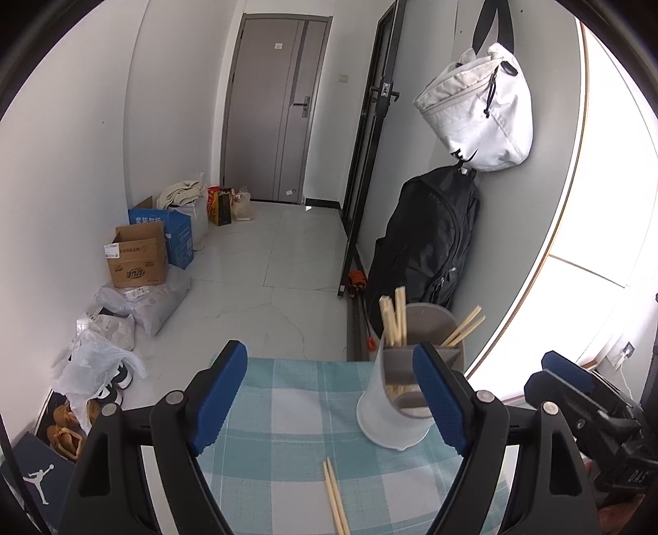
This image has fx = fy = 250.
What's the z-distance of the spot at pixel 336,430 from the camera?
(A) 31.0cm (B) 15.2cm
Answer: A
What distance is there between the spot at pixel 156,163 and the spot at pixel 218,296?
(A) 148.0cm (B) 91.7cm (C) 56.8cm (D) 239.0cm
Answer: B
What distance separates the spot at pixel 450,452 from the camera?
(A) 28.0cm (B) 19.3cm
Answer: A
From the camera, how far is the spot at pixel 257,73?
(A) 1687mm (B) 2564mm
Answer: A
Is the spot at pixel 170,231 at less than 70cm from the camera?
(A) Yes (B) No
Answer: B
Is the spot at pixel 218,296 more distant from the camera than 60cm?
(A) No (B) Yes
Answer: B
